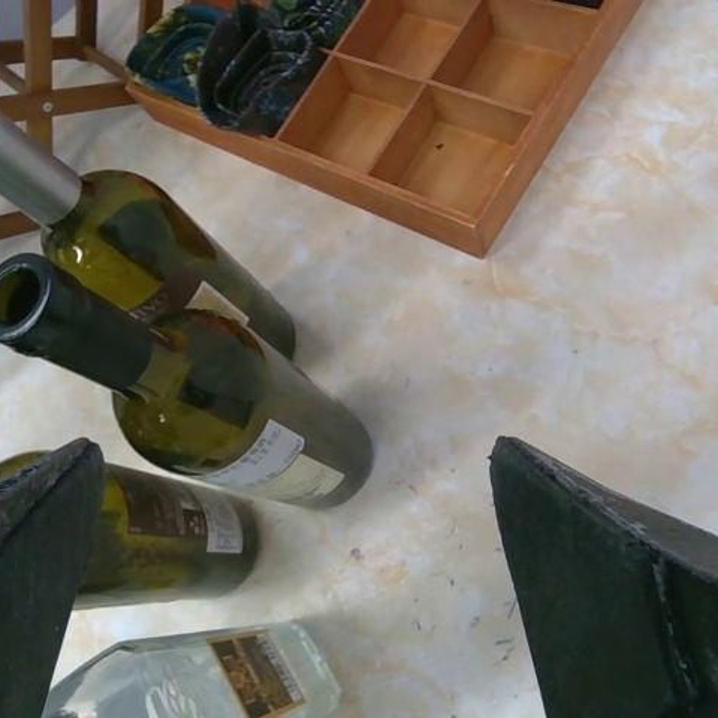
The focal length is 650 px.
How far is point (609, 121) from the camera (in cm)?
45.3
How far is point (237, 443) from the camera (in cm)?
27.5
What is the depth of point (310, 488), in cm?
36.8
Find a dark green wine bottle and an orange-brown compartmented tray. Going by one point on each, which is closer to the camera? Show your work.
Dark green wine bottle: at (228, 418), depth ~ 26.8 cm
Orange-brown compartmented tray: at (448, 89), depth ~ 44.4 cm
Compare the depths: 26.8 < 44.4
Answer: dark green wine bottle
